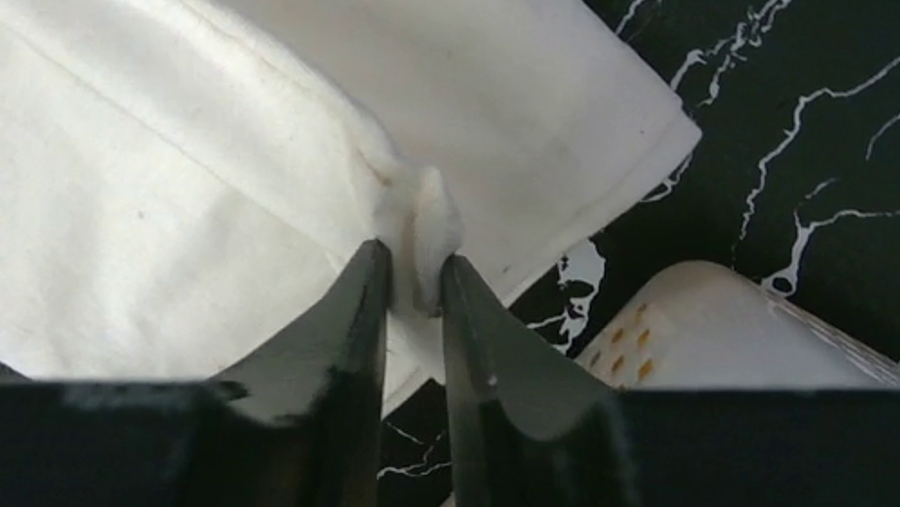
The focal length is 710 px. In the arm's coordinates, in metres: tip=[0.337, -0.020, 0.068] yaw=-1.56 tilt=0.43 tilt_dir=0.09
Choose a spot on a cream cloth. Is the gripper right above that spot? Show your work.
Cream cloth: pixel (183, 29)
Where the gripper would land: (412, 266)
Error right in the picture ≈ -0.059 m
Error up in the picture ≈ 0.041 m
Picture right, in the arm's axes = (cos(yaw), sin(yaw)) = (cos(-1.56), sin(-1.56)) = (0.011, -1.000)
Picture up, in the arm's axes = (-sin(yaw), cos(yaw)) = (1.000, 0.011)
Move = error right * picture right + error up * picture up = -0.059 * (0.011, -1.000) + 0.041 * (1.000, 0.011) = (0.040, 0.059) m
Goal = tip + move = (0.337, -0.020) + (0.040, 0.059) = (0.377, 0.039) m
Length of the move = sqrt(0.040^2 + 0.059^2) = 0.071 m
Lined up (within 0.02 m)? 0.071 >= 0.02, so no
